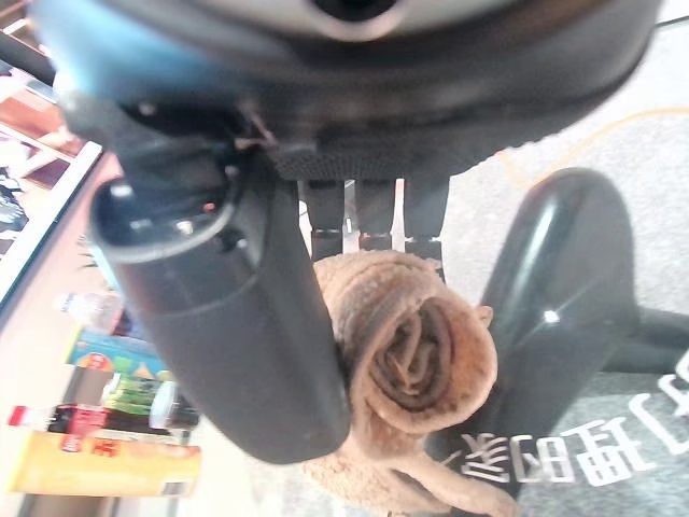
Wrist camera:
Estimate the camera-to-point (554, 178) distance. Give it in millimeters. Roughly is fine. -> 207 mm
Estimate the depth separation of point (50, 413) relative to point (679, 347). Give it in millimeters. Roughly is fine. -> 328 mm
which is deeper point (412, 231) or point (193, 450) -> point (193, 450)
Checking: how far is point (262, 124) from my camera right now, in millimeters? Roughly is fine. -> 50 mm
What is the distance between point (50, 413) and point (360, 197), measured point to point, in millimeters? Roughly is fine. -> 611 mm
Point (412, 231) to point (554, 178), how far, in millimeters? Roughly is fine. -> 136 mm
